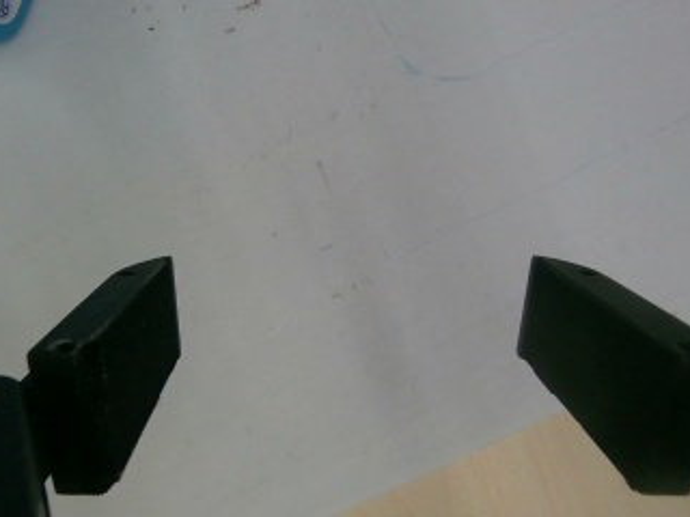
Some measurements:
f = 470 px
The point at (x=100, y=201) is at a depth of 241 mm.
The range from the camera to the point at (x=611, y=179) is 272 mm.
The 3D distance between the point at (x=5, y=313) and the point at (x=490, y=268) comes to 268 mm.
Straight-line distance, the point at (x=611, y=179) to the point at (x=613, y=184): 3 mm.
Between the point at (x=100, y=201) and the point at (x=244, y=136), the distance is 85 mm.
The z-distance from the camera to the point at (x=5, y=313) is 240 mm.
